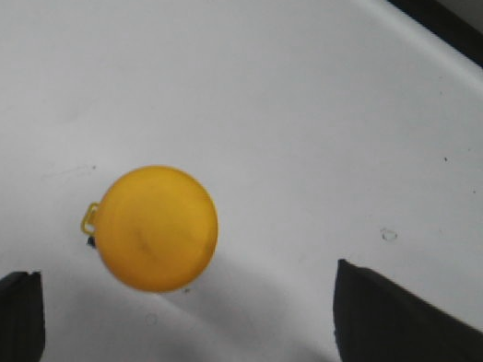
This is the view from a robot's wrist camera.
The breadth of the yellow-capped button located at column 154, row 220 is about 39 mm.
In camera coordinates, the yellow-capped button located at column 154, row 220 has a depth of 139 mm.
